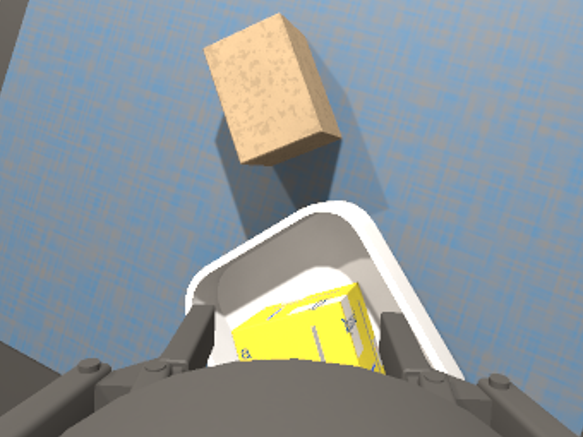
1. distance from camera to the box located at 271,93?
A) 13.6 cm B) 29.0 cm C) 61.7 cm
B)
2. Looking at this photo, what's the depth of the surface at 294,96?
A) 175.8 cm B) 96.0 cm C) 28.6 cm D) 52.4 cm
C)
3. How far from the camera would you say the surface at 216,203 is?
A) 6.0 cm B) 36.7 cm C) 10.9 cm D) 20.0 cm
B)
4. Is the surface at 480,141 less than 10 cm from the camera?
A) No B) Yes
A)
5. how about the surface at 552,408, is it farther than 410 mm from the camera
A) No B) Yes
A)
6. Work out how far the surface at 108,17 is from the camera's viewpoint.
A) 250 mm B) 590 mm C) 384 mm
C)
